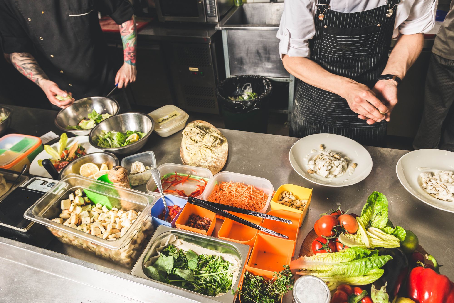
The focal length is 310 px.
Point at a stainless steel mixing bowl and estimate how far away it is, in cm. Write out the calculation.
Location: (123, 127)
Endpoints: (88, 138), (154, 124)
Size in pixels = sqrt((154 - 88)^2 + (138 - 124)^2) = 67 px
True size ≈ 25.0 cm
Distance = focal length * true size / size in pixels = 310 * 25.0 / 67 = 115.7 cm
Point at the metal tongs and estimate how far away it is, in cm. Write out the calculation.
Location: (232, 216)
Endpoints: (187, 199), (287, 237)
Size in pixels = sqrt((287 - 187)^2 + (237 - 199)^2) = 107 px
True size ≈ 27.7 cm
Distance = focal length * true size / size in pixels = 310 * 27.7 / 107 = 80.3 cm
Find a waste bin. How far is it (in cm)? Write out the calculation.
Location: (246, 108)
Endpoints: (237, 76), (253, 131)
Size in pixels = sqrt((253 - 237)^2 + (131 - 76)^2) = 57 px
True size ≈ 32.5 cm
Distance = focal length * true size / size in pixels = 310 * 32.5 / 57 = 176.8 cm
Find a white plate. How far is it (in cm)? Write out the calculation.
Location: (334, 146)
Endpoints: (290, 152), (371, 164)
Size in pixels = sqrt((371 - 290)^2 + (164 - 152)^2) = 82 px
True size ≈ 25.7 cm
Distance = focal length * true size / size in pixels = 310 * 25.7 / 82 = 97.2 cm
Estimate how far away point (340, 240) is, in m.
0.68
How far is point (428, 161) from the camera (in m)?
0.92
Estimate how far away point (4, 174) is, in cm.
90.3
